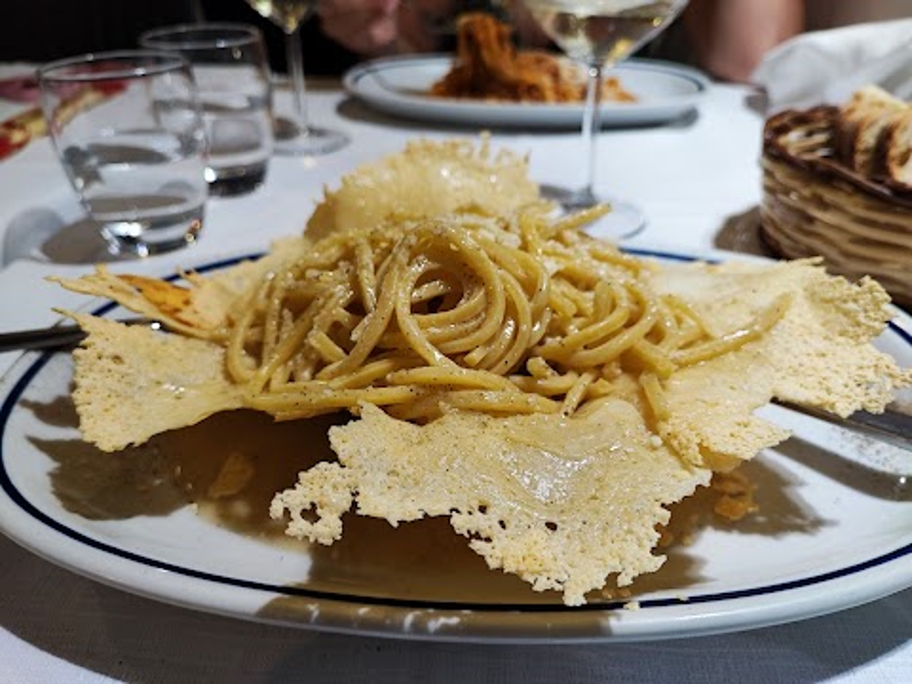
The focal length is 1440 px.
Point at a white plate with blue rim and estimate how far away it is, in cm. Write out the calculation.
Position in the image: (426, 71)
Edges: (346, 90), (700, 97)
Size in the image = sqrt((700 - 346)^2 + (97 - 90)^2) = 354 px
Actual size: about 26.1 cm
Distance from the camera = focal length * actual size / size in the image = 1440 * 26.1 / 354 = 106.2 cm
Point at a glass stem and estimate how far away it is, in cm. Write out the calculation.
Position in the image: (591, 124)
Edges: (588, 196), (595, 65)
Size in the image = sqrt((595 - 588)^2 + (196 - 65)^2) = 131 px
Actual size: about 7.9 cm
Distance from the camera = focal length * actual size / size in the image = 1440 * 7.9 / 131 = 86.8 cm
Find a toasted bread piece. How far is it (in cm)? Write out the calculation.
Position in the image: (865, 128)
Edges: (854, 168), (876, 86)
Size in the image = sqrt((876 - 854)^2 + (168 - 86)^2) = 85 px
Actual size: about 4.1 cm
Distance from the camera = focal length * actual size / size in the image = 1440 * 4.1 / 85 = 69.5 cm
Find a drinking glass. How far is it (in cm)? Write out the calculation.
Position in the image: (130, 145)
Edges: (94, 54), (171, 247)
Size in the image = sqrt((171 - 94)^2 + (247 - 54)^2) = 208 px
Actual size: about 11.3 cm
Distance from the camera = focal length * actual size / size in the image = 1440 * 11.3 / 208 = 78.2 cm
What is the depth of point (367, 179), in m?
0.650
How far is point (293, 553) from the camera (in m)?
0.503
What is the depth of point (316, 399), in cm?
52.6
